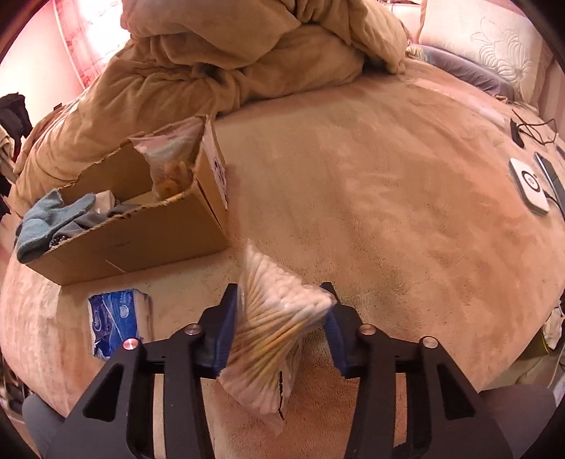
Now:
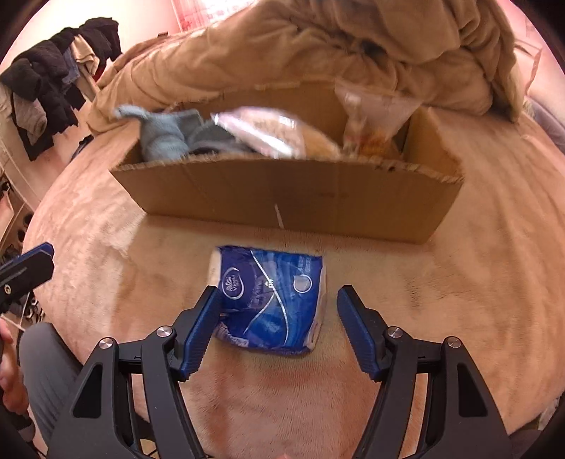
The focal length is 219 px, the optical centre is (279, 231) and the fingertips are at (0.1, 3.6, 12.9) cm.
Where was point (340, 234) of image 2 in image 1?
[162, 263]
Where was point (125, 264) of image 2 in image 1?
[58, 327]
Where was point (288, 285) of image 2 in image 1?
[118, 314]
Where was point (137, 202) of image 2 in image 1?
[52, 280]
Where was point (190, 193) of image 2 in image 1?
[66, 267]
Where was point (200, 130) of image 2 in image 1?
[60, 216]
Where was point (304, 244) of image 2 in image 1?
[139, 280]
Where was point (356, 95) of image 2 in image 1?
[144, 145]
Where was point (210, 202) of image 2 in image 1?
[78, 269]
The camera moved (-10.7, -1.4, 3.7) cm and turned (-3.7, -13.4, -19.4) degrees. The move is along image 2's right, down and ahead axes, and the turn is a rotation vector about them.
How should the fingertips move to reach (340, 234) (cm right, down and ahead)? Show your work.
Match in image 1: (162, 263)
Lens distortion: too large to triangulate
Depth: about 14.8 cm
Right of the camera: about 4.3 cm
Down from the camera: about 0.2 cm
From the fingertips = (right, down, depth) - fingertips = (4.3, 0.2, 14.8) - (0.1, 3.6, 12.9) = (4.2, -3.4, 1.9) cm
Between the fingers? no
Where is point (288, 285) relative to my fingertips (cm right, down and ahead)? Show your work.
Match in image 1: (118, 314)
Lens distortion: too large to triangulate
Depth: about 11.5 cm
Right of the camera = (x - centre x) * depth / focal length = (288 - 279) * 11.5 / 219 = 0.5 cm
Down from the camera = (y - centre y) * depth / focal length = (285 - 231) * 11.5 / 219 = 2.8 cm
From the fingertips = (right, down, depth) - fingertips = (0.5, 2.8, 11.5) - (0.1, 3.6, 12.9) = (0.4, -0.8, -1.4) cm
Between the fingers? maybe
